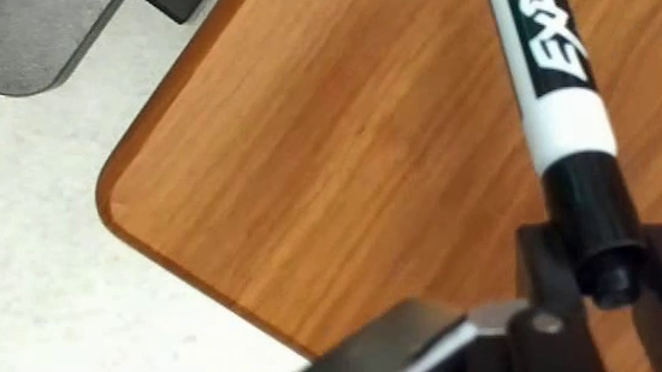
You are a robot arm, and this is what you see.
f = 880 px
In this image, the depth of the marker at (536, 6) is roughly 17 cm.
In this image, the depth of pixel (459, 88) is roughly 29 cm.
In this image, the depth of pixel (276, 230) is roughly 30 cm.
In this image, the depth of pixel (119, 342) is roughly 110 cm.
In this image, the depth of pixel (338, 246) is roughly 30 cm.
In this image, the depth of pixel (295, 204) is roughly 29 cm.
